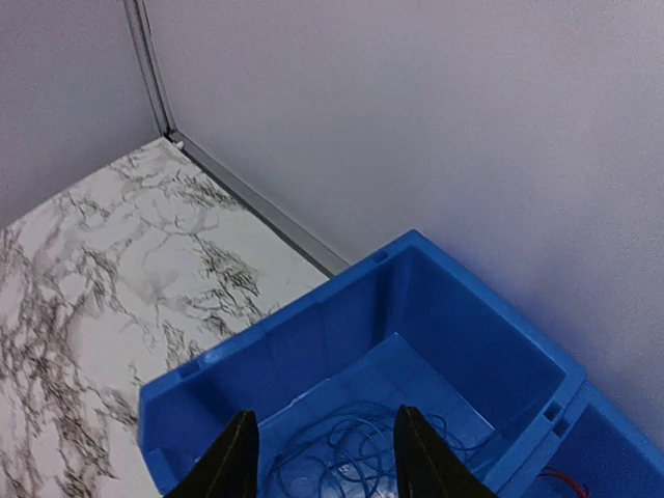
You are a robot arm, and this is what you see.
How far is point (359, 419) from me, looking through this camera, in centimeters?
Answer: 25.6
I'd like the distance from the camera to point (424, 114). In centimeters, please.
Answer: 20.7
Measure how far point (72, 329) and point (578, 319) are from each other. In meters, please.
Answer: 0.466
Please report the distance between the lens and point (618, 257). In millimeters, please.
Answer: 146
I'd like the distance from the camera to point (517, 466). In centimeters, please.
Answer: 13.0
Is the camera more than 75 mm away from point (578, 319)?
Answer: yes
